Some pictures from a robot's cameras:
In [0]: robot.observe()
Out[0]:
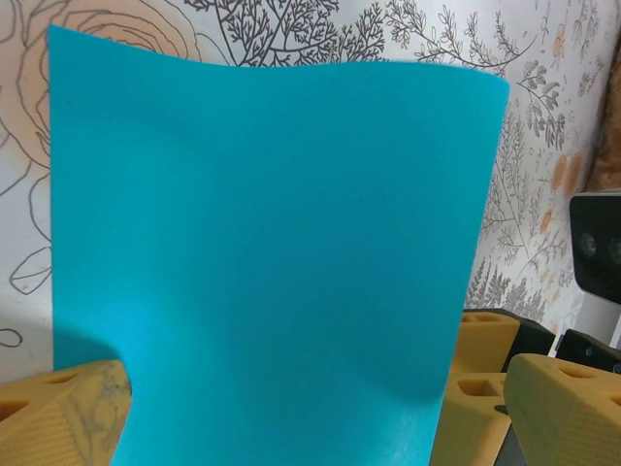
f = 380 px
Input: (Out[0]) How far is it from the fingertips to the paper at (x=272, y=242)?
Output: 3.6 centimetres
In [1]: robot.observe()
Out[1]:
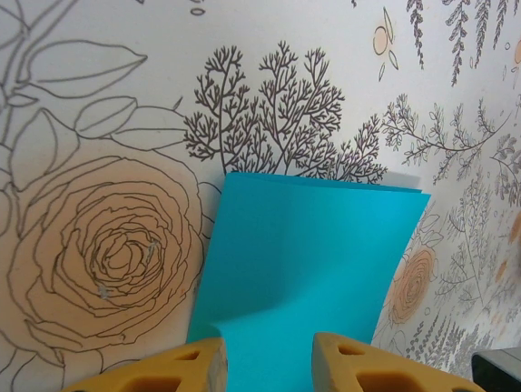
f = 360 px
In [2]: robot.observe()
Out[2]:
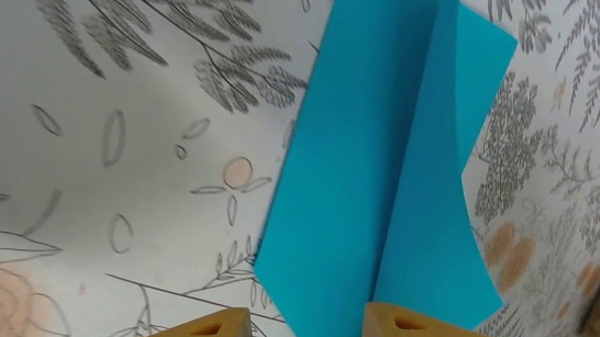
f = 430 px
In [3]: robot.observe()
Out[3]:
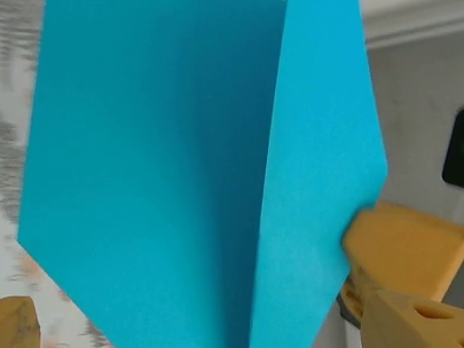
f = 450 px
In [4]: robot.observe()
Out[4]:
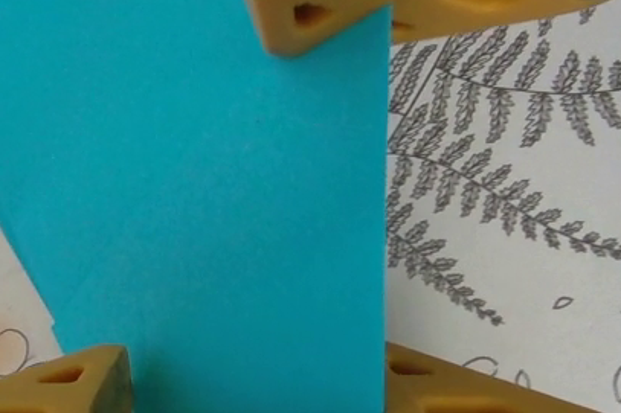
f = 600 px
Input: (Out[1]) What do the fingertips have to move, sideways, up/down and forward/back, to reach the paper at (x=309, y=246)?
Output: 1.2 centimetres right, 2.2 centimetres up, 1.8 centimetres forward
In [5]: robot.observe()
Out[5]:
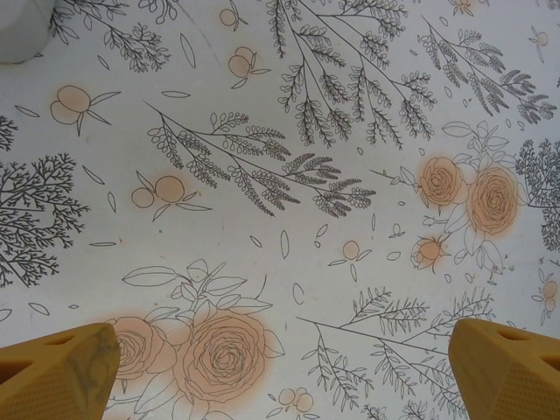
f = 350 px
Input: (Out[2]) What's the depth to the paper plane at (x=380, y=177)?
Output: 15.5 centimetres
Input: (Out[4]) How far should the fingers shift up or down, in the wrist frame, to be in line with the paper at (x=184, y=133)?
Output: 3.3 centimetres up
